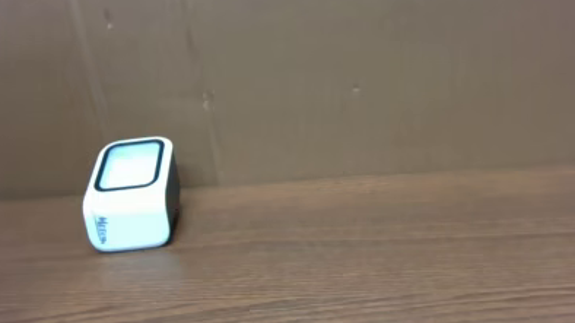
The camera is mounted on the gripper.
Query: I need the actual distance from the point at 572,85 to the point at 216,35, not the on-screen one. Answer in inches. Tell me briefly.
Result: 17 inches or so.
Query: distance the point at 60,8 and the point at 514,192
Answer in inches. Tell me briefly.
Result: About 23 inches, straight-line.
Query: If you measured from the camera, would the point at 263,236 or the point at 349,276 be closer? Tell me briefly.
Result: The point at 349,276 is in front.
